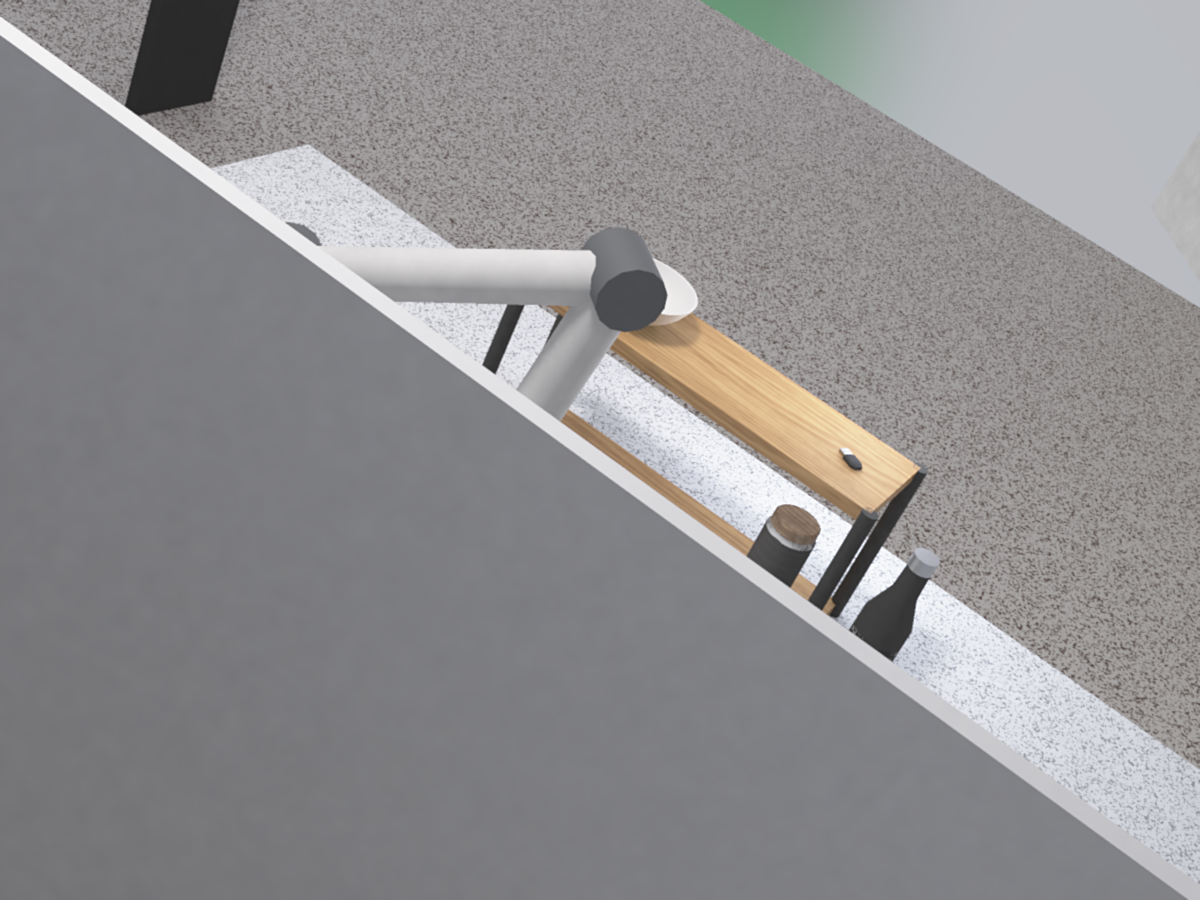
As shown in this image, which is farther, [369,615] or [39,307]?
[39,307]

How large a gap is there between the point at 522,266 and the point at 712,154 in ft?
11.72

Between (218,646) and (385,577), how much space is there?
0.660ft

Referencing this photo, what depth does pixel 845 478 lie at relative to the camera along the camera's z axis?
1.89m

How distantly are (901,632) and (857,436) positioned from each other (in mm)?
250

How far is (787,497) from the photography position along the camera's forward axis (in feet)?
7.46

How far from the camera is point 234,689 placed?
135.9 cm

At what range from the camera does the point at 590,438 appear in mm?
2170

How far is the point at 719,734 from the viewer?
3.677 ft

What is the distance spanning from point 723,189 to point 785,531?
327.2 centimetres

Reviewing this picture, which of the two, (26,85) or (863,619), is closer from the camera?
(26,85)

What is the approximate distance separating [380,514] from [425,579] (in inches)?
2.25

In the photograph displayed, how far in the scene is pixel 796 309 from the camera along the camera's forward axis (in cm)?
460.8

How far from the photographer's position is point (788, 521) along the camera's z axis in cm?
194.0

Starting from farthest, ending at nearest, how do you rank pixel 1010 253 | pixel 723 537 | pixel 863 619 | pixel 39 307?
1. pixel 1010 253
2. pixel 723 537
3. pixel 863 619
4. pixel 39 307

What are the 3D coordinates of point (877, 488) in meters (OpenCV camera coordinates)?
(0.312, 0.043, 1.898)

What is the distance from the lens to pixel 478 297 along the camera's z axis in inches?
71.53

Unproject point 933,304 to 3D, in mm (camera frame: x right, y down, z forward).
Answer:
(987, -431, 4992)

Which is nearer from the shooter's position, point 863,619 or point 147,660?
point 147,660

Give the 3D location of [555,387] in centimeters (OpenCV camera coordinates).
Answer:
(-4.9, -6.8, 184.3)

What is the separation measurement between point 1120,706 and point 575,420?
195.2 centimetres

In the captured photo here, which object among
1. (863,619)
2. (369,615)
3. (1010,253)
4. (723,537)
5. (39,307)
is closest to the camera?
(369,615)

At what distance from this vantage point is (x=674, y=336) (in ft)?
6.57
